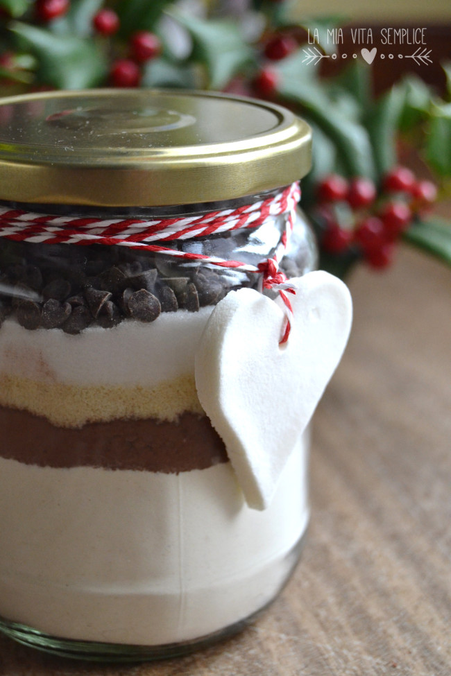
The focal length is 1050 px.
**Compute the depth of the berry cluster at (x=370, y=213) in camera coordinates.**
32.3 cm.

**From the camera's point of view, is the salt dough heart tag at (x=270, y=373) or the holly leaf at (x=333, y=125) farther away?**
The holly leaf.

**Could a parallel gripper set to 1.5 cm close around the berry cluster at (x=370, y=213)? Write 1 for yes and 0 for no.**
0

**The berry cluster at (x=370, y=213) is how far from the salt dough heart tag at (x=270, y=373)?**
11.4 cm.

